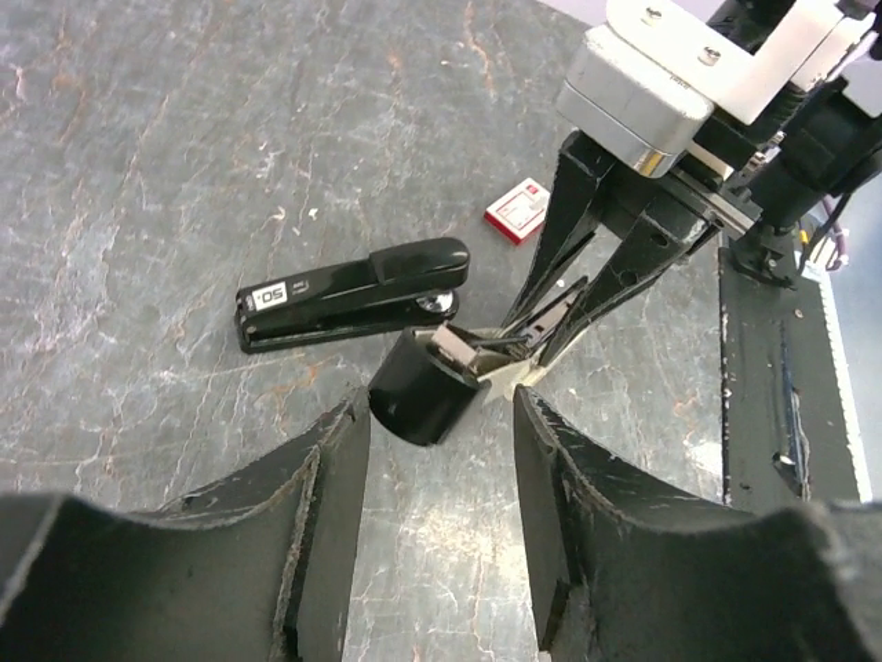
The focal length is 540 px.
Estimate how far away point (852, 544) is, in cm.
3.2
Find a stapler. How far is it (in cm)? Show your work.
Location: (405, 283)
Edges: (236, 312), (466, 277)
Span in pixels = √((466 - 236)² + (312 - 277)²) = 233 px
Actual span ≈ 14.3 cm
Distance = focal length · actual span / span in pixels = 540 · 14.3 / 233 = 33.1 cm
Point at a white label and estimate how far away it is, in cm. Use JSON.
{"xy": [270, 295], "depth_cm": 31.7}
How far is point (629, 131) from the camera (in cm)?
15.3
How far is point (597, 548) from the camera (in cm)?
6.7
